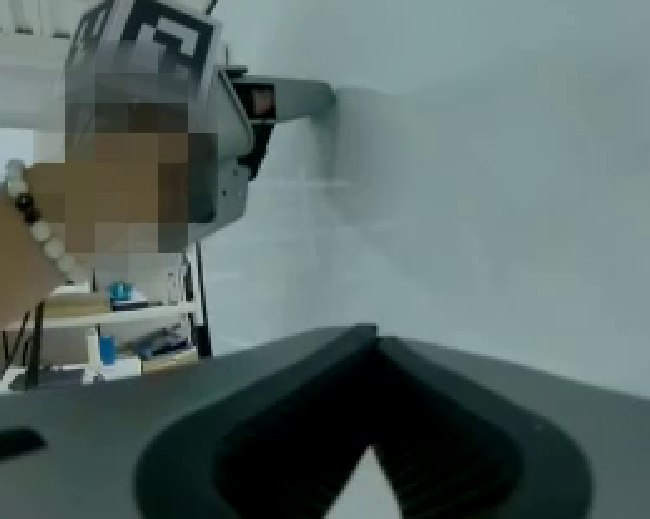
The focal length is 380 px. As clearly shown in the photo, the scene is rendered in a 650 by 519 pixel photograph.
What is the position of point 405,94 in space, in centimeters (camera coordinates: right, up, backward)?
(5.5, 11.2, -23.8)

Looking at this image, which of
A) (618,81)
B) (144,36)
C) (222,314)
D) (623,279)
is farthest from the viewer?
(222,314)

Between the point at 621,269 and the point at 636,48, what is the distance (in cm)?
10.3

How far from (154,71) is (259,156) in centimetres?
13.0

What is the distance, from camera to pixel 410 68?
0.230 meters

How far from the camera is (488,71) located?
7.19 inches

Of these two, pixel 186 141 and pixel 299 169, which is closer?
pixel 186 141

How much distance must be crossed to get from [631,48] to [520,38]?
0.061 meters

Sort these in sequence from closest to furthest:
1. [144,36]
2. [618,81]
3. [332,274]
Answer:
[618,81] < [144,36] < [332,274]

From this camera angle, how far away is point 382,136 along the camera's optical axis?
0.263m

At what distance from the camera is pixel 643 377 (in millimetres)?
147

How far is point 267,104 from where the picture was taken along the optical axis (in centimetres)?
25.2

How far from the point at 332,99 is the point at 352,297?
16.8cm

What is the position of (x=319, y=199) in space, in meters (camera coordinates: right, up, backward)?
(-0.005, 0.053, -0.343)

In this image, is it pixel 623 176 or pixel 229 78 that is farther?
pixel 229 78

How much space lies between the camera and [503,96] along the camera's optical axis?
0.179 meters

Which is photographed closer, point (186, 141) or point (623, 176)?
point (623, 176)

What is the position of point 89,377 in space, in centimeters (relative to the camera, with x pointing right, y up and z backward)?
(-121.1, -66.8, -193.0)

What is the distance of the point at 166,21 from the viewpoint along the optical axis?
0.607ft

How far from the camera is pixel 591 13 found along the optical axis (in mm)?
127

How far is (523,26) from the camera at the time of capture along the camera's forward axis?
0.518 feet

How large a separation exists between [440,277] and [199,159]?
0.562ft

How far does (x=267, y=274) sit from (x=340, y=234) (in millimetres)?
158
